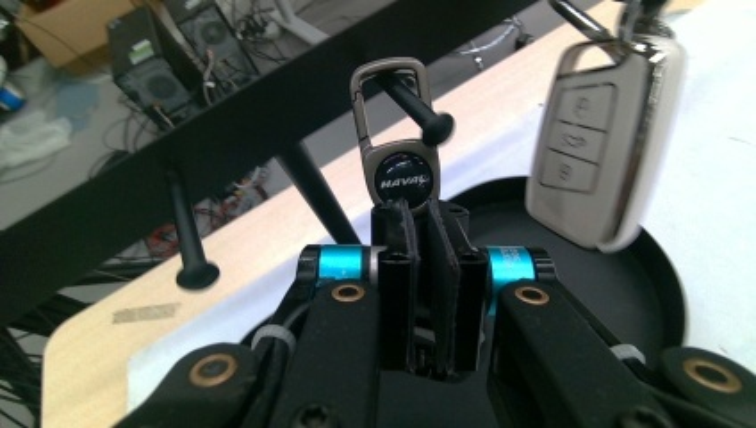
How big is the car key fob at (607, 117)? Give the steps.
Physical span ~ 6.2 cm
Edges: (576, 243), (626, 42)
Span in the image = sqrt((626 - 576)**2 + (243 - 42)**2) = 207 px
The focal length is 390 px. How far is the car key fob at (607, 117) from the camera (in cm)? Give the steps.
Distance from the camera = focal length * physical span / span in the image = 390 * 6.2 / 207 = 11.7 cm
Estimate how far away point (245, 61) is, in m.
1.382
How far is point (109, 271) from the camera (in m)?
1.027
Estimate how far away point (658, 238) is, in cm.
24.7
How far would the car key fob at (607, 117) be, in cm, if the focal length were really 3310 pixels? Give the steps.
Distance from the camera = focal length * physical span / span in the image = 3310 * 6.2 / 207 = 99.1 cm
